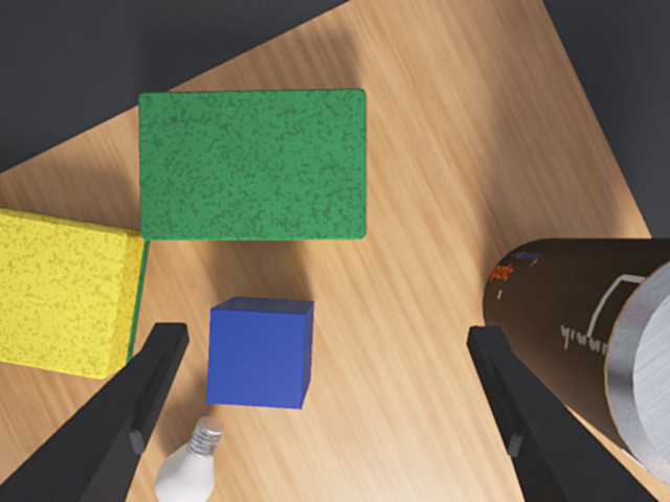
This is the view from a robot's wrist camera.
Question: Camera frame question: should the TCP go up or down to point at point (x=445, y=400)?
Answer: Down.

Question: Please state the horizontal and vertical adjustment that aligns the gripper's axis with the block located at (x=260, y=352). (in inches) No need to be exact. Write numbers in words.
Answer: Left: one inch, then down: two inches.

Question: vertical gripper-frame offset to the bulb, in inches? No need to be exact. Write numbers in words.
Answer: Down: four inches.

